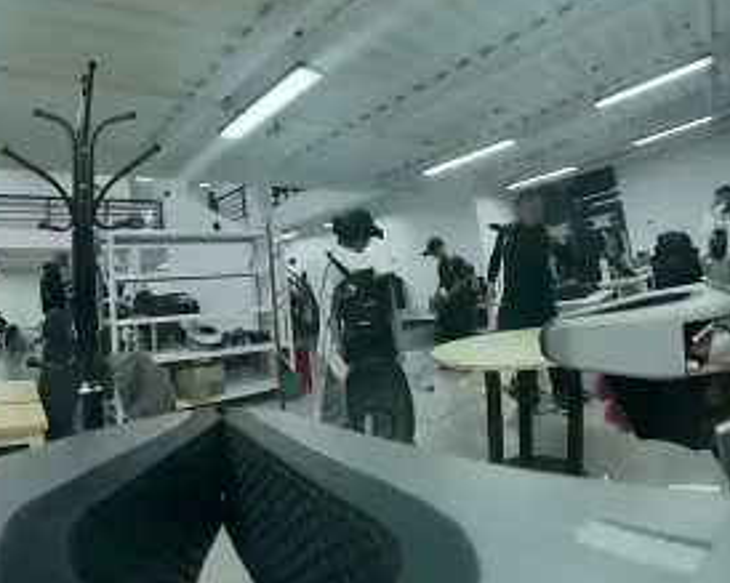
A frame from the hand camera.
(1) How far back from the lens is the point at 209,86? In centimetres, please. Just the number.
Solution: 266
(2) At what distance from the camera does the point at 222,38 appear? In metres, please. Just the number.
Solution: 2.20
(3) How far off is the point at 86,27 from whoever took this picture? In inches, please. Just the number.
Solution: 65
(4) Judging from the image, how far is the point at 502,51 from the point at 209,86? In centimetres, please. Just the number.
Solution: 249
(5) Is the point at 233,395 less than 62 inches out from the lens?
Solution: no
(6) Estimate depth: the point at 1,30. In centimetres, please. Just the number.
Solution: 136
